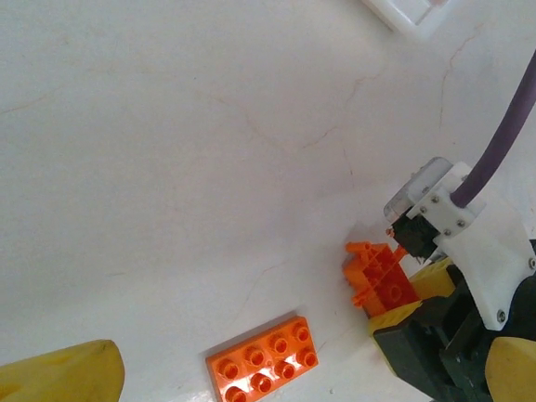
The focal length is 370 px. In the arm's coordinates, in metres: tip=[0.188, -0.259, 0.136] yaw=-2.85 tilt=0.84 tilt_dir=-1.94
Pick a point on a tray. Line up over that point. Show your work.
Tray: pixel (409, 15)
Going straight down, the gripper lands at: (173, 323)
Error right in the picture ≈ 0.154 m
Error up in the picture ≈ 0.225 m
Picture right, in the arm's axes = (cos(yaw), sin(yaw)) = (cos(-2.85), sin(-2.85)) = (-0.958, -0.287)
Picture up, in the arm's axes = (-sin(yaw), cos(yaw)) = (0.287, -0.958)
Move = error right × picture right + error up × picture up = 0.154 × (-0.958, -0.287) + 0.225 × (0.287, -0.958) = (-0.083, -0.260) m
New position = tip + move = (0.188, -0.259) + (-0.083, -0.260) = (0.105, -0.519) m
Length of the move = √((-0.083)² + (-0.260)²) = 0.273 m
Lined up before the move (within 0.02 m)? 0.273 ≥ 0.02, so no
